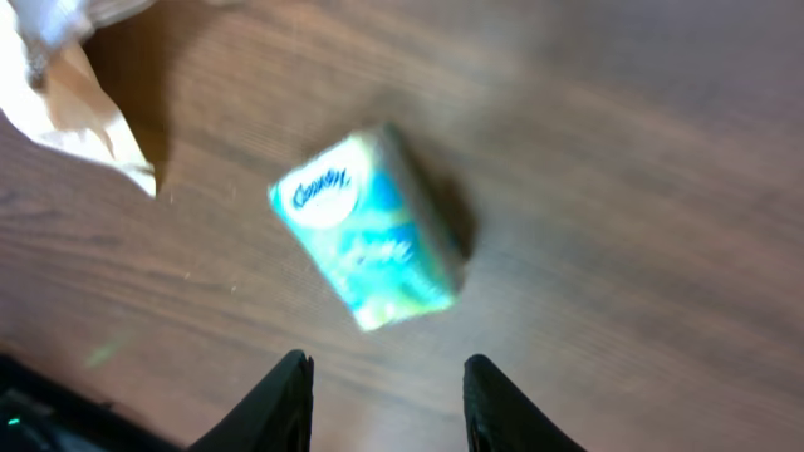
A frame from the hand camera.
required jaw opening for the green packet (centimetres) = 5
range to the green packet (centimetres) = 15
